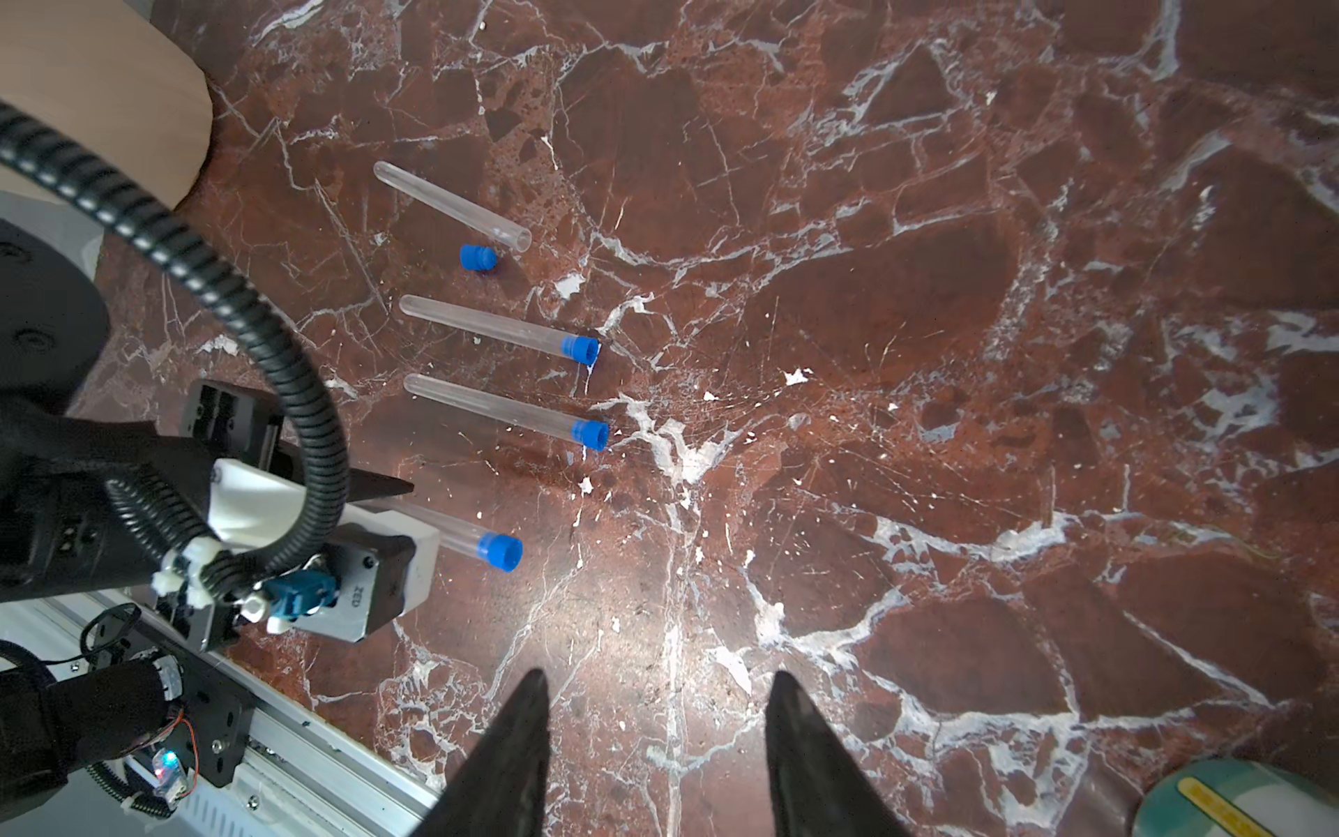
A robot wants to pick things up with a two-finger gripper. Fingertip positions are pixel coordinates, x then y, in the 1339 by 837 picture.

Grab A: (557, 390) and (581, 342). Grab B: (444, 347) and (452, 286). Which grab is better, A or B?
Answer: B

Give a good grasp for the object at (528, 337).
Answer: [[469, 348], [482, 296]]

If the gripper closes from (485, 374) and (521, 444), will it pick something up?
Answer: No

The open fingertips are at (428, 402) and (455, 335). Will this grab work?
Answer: No

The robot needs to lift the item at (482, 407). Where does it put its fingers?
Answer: [[498, 435], [510, 381]]

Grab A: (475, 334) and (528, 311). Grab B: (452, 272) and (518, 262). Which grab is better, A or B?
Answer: B

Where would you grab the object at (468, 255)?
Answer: [[464, 274], [504, 247]]

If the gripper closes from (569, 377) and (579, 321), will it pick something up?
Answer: Yes

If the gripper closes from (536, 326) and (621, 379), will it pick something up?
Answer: No

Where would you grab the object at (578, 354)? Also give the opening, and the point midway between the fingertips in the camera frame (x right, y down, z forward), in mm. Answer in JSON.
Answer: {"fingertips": [[568, 377], [589, 319]], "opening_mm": 37, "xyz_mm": [-49, -45, 307]}

